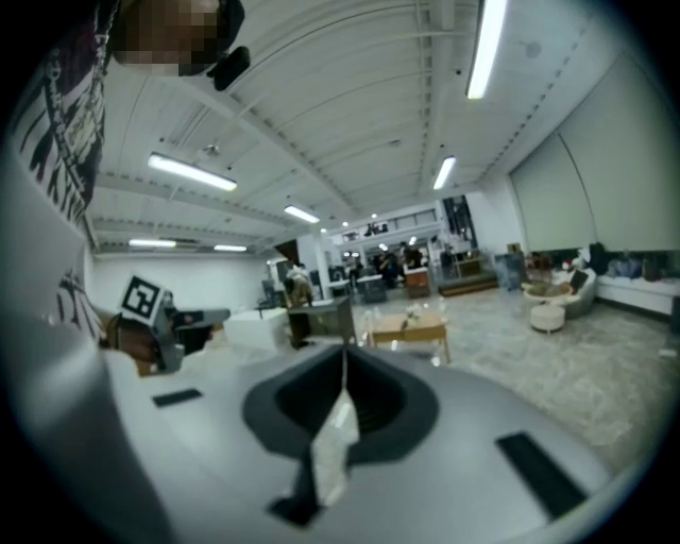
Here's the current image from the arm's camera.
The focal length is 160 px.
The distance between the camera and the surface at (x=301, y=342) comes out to two hundred twenty-seven centimetres.
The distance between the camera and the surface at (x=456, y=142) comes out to one hundred ninety-nine centimetres.
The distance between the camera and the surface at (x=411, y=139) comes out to one hundred ninety-six centimetres.
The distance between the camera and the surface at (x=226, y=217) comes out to three hundred twenty-three centimetres.
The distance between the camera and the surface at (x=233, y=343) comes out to two hundred eighty-three centimetres.
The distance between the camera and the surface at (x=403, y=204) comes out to four hundred thirty-three centimetres.
